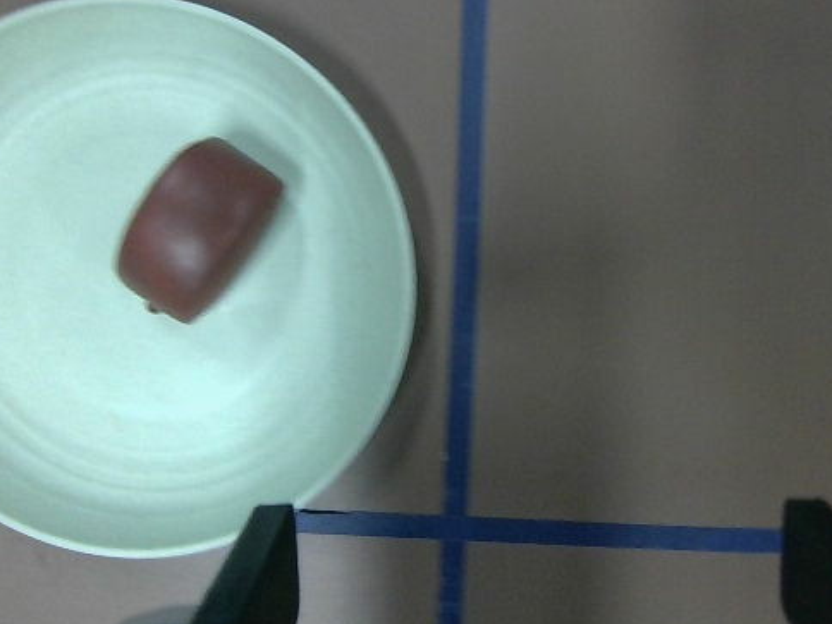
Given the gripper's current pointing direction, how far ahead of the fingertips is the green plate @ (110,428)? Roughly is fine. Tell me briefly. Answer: Roughly 14 cm.
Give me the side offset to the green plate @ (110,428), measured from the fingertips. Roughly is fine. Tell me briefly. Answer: Maybe 15 cm left.
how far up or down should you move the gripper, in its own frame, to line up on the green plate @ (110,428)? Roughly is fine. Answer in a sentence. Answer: The gripper should go 3 cm down.
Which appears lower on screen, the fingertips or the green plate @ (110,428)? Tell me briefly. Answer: In the frame, the fingertips appear lower than the green plate @ (110,428).
